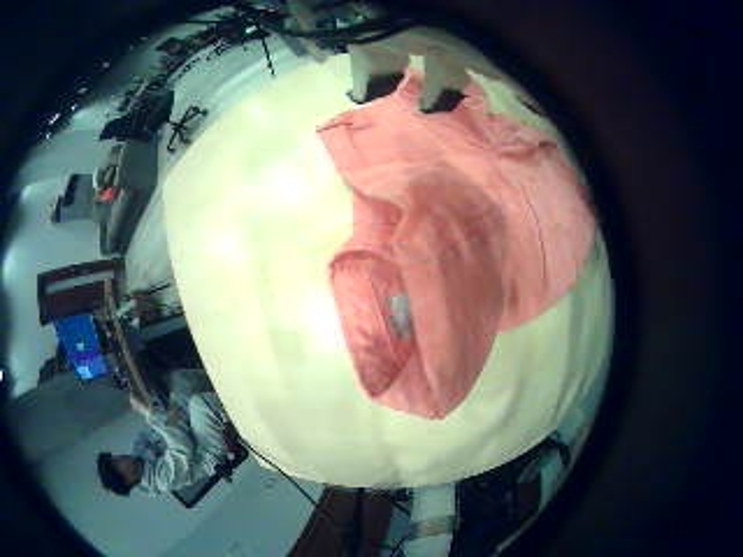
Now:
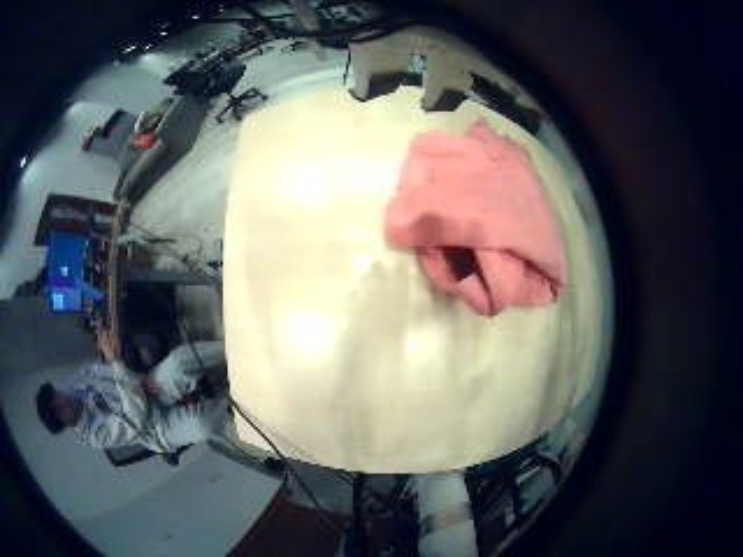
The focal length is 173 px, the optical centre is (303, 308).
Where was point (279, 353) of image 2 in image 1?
[261, 416]
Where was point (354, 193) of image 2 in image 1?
[268, 274]
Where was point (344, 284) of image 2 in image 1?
[286, 369]
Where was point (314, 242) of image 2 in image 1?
[251, 333]
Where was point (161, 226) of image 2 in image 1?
[156, 267]
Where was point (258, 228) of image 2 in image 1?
[208, 319]
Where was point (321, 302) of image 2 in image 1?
[274, 383]
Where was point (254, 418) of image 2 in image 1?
[265, 454]
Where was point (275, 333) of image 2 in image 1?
[252, 402]
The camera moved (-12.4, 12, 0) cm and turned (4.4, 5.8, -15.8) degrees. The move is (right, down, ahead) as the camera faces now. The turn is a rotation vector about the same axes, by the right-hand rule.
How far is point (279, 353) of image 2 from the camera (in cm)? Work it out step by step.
In image 1: (261, 416)
Lens distortion: too large to triangulate
Depth by eye ≈ 25.9 cm
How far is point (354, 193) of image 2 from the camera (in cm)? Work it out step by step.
In image 1: (268, 274)
Lens distortion: too large to triangulate
Depth by eye ≈ 20.7 cm
